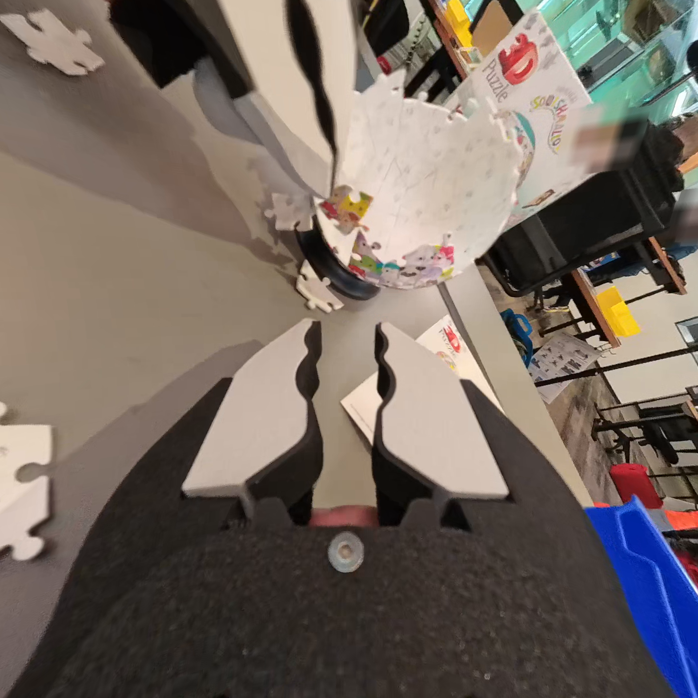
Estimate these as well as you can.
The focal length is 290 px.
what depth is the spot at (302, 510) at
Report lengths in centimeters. 14.0
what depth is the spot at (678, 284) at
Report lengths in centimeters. 263.8
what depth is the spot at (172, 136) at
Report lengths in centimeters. 17.2
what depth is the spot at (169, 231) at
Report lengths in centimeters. 14.9
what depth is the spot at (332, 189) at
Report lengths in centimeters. 15.0
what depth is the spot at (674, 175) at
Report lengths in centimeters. 110.8
